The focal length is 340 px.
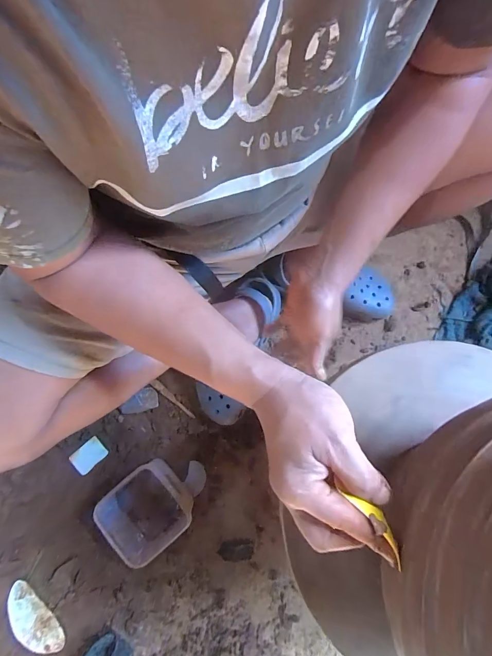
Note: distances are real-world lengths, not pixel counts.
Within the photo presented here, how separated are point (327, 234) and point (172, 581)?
2.183 feet

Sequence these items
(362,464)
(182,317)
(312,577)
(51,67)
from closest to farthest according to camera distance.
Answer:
(51,67) < (362,464) < (182,317) < (312,577)

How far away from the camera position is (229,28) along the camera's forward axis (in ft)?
0.548

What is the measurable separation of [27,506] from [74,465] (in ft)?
0.338

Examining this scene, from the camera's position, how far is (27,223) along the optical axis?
0.736ft

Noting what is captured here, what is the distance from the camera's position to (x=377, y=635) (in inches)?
13.82

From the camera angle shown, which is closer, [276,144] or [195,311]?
[276,144]

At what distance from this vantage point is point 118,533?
59.8 cm

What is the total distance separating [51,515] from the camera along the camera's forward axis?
65.3 cm

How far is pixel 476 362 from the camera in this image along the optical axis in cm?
43.5

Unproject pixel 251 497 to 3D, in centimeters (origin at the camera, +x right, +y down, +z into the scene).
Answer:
(1.1, 33.3, 67.1)

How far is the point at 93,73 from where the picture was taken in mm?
159

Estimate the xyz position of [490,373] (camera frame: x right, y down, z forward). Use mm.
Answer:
(305, 57, 426)

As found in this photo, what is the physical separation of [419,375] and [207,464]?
434mm

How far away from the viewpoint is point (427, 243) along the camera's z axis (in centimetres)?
75.4

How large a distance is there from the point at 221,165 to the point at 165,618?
2.479ft

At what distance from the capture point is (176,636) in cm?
61.0

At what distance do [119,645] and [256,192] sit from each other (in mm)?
767

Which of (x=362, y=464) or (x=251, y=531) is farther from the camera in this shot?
(x=251, y=531)

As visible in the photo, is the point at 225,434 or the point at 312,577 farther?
the point at 225,434

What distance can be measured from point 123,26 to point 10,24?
1.79 inches

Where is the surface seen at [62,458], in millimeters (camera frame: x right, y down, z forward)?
(-354, 251, 660)

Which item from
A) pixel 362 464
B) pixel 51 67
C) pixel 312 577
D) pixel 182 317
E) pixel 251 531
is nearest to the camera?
pixel 51 67
